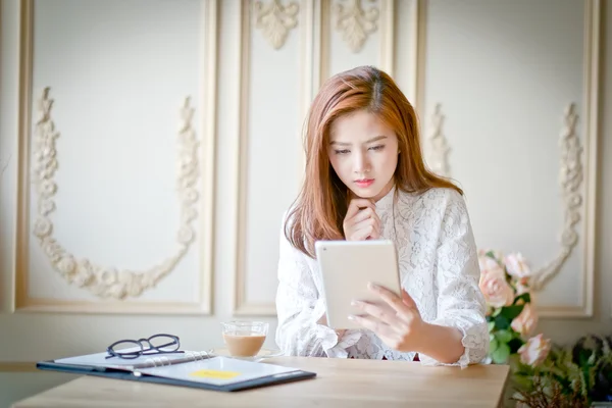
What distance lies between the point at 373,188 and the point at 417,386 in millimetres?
698

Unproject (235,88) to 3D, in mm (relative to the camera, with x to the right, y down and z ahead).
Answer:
(-313, -512, 3781)

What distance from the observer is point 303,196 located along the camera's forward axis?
2283 mm

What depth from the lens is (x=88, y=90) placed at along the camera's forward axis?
3.82 metres

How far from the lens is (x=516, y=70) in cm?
380

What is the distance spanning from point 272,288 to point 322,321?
5.69 ft

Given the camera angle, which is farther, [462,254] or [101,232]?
[101,232]

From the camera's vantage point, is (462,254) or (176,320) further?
(176,320)

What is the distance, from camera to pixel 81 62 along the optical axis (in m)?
3.82

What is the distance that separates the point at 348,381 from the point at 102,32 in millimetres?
2649

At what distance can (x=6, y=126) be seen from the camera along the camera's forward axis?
377 cm

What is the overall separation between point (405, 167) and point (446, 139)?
155 cm

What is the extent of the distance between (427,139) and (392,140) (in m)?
1.64

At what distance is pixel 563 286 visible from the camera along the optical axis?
12.5 ft

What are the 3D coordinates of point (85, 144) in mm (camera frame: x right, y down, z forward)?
(-984, -266, 3812)

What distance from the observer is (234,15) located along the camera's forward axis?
150 inches

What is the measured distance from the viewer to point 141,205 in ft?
12.5

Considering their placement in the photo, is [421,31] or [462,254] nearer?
[462,254]

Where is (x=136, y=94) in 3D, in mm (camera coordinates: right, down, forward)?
(-757, -489, 3814)

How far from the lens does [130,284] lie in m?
3.79

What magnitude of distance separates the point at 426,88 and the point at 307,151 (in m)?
1.67
